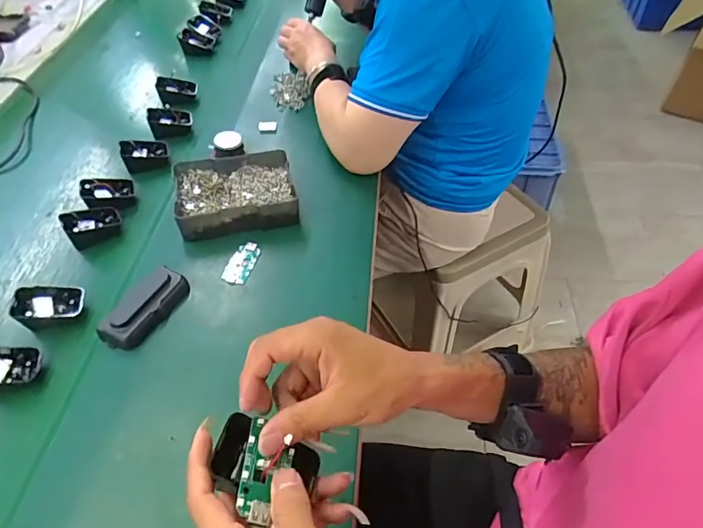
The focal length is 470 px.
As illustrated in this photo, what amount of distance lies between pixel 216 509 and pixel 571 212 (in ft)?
5.750

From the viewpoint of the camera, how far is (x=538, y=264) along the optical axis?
107.0 centimetres

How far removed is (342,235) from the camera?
0.648 m

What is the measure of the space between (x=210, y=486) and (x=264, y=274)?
1.126ft

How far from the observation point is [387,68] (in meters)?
0.625

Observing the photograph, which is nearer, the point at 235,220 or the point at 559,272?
the point at 235,220

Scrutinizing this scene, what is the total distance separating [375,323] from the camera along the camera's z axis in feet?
4.133

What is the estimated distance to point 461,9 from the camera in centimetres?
59.4

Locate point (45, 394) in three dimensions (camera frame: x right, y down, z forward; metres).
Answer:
(-0.322, 0.137, 0.494)

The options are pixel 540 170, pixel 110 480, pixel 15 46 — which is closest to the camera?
pixel 110 480

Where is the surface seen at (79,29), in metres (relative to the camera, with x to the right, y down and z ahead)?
(-0.647, -0.557, 1.119)

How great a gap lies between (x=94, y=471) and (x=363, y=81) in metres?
0.560

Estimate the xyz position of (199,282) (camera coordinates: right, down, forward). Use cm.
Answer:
(-19.0, 2.3, 58.7)

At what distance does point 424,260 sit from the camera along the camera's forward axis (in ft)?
2.936

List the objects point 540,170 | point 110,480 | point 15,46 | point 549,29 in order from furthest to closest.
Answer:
1. point 540,170
2. point 15,46
3. point 549,29
4. point 110,480

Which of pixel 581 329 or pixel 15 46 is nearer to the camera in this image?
pixel 15 46

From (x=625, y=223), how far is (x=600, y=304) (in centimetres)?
45.2

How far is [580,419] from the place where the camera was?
396 millimetres

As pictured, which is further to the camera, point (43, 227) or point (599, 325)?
point (43, 227)

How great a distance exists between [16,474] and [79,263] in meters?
0.277

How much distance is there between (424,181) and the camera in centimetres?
79.0

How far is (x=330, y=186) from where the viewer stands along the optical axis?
27.45 inches

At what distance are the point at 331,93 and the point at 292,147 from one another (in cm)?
11.0
